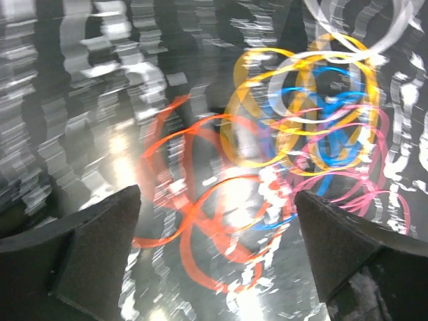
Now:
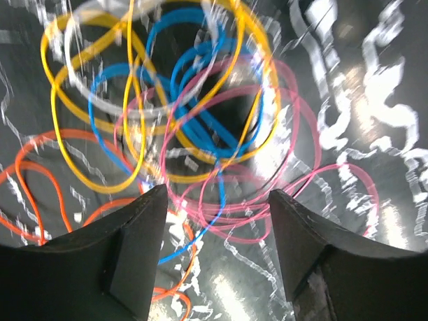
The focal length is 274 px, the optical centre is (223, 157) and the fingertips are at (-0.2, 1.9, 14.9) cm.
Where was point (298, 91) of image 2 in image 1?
[385, 136]
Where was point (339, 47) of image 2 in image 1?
[413, 119]
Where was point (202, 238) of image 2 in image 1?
[290, 221]
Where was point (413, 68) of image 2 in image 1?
out of view
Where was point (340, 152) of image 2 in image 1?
[395, 183]
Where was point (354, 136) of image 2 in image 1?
[405, 175]
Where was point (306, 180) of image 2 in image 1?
[370, 197]
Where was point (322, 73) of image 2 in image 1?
[399, 129]
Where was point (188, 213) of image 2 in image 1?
[288, 199]
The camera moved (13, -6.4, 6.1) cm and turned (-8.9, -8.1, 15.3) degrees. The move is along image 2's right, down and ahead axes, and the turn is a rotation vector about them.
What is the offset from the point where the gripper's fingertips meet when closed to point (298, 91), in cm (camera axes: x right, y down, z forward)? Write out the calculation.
In image 1: (385, 136)
Lens distortion: small
Without the rotation = (385, 136) rotated by (8.9, 8.1, -15.3) degrees = (431, 34)
Disparity in x = 431 − 298 = 133 px
Pixels from centre = 431 − 223 = 208 px
Depth = (focal length × move right − pixels from centre × move ahead) ÷ disparity = (274 × 13 − 208 × 6.1) ÷ 133 = (3562 − 1268.8) ÷ 133 = 2293.2 ÷ 133 = 17.2 cm
Right of the camera = (x − centre x) × depth ÷ focal length = (298 − 223) × 17.2 ÷ 274 = 4.7 cm
Down from the camera = (y − centre y) × depth ÷ focal length = (91 − 157) × 17.2 ÷ 274 = -4.1 cm
Offset = (right, down, depth) − fingertips = (4.7, -4.1, 17.2) − (-0.2, 1.9, 14.9) = (4.9, -6.0, 2.3) cm
Between the fingers? no
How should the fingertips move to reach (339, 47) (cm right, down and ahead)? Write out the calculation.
In image 1: (413, 119)
Lens distortion: small
Without the rotation = (413, 119) rotated by (8.9, 8.1, -15.3) degrees = (463, 3)
Disparity in x = 463 − 339 = 124 px
Pixels from centre = 463 − 223 = 240 px
Depth = (focal length × move right − pixels from centre × move ahead) ÷ disparity = (274 × 13 − 240 × 6.1) ÷ 124 = (3562 − 1464) ÷ 124 = 2098 ÷ 124 = 16.9 cm
Right of the camera ≈ 7.3 cm
Down from the camera ≈ -6.9 cm
Offset = (right, down, depth) − fingertips = (7.3, -6.9, 16.9) − (-0.2, 1.9, 14.9) = (7.5, -8.8, 2.0) cm
Between the fingers? no
